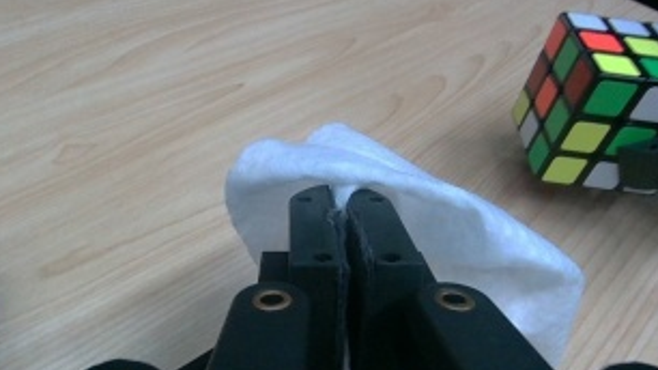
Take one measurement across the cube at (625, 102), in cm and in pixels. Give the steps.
Actual size: about 7.2 cm
Endpoints: (614, 187), (637, 23)
Size in the image = sqrt((637 - 614)^2 + (187 - 23)^2) = 166 px
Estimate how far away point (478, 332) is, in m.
0.064
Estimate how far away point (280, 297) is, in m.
0.074
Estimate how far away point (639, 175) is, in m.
0.194
